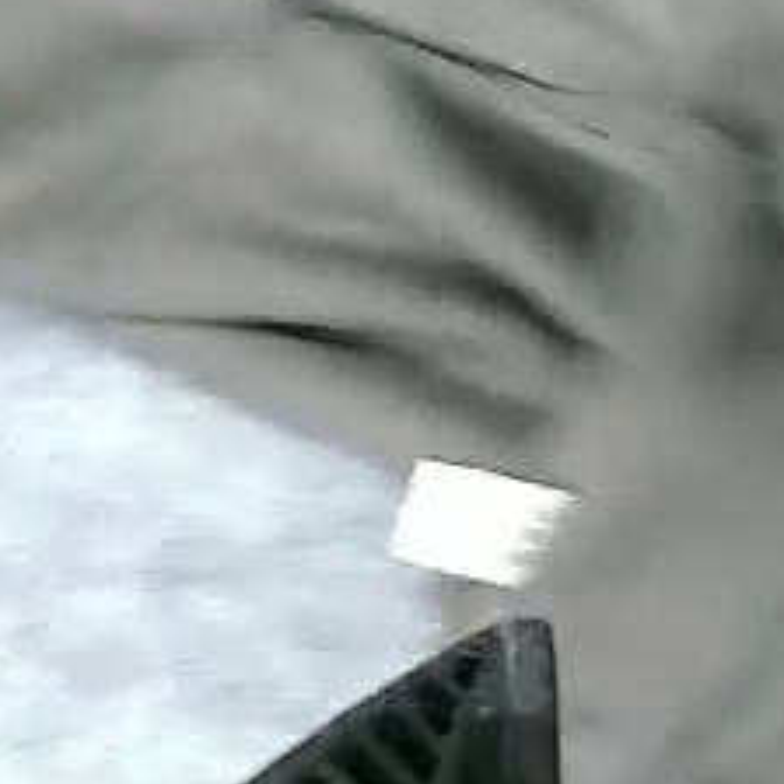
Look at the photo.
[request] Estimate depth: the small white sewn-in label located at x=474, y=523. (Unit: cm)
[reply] 25.6 centimetres.
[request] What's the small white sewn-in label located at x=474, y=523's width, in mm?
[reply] 23 millimetres.
